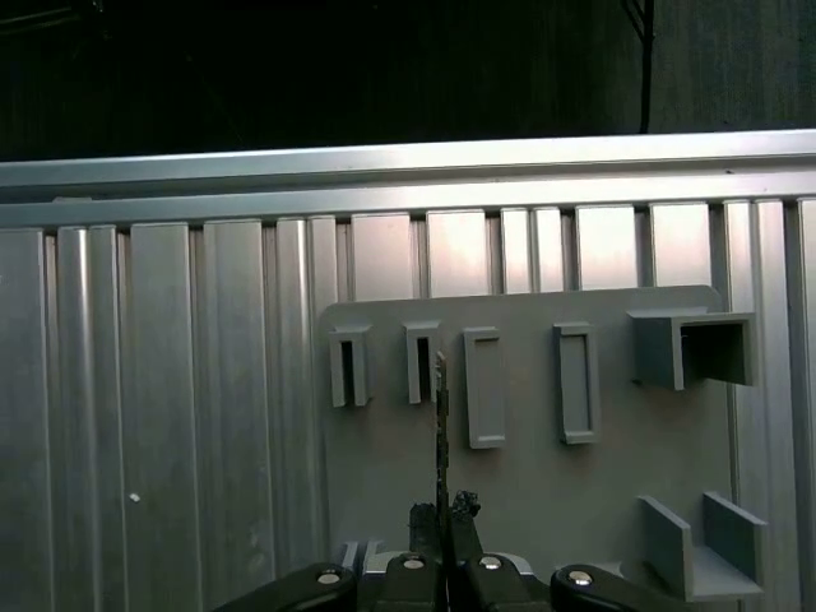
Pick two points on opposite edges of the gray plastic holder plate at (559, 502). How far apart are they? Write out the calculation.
Real span ≈ 20.8 cm
Edges: (325, 445), (728, 425)
Span in the image = √((728 − 325)² + (445 − 425)²) = 403 px
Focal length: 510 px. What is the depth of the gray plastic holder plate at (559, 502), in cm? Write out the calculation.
Depth = focal length × real span ÷ span in the image = 510 × 20.8 ÷ 403 = 26.3 cm
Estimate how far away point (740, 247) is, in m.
0.27
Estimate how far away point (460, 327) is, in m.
0.26
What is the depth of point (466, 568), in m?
0.11
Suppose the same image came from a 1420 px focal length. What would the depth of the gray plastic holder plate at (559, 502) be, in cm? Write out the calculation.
Depth = focal length × real span ÷ span in the image = 1420 × 20.8 ÷ 403 = 73.3 cm
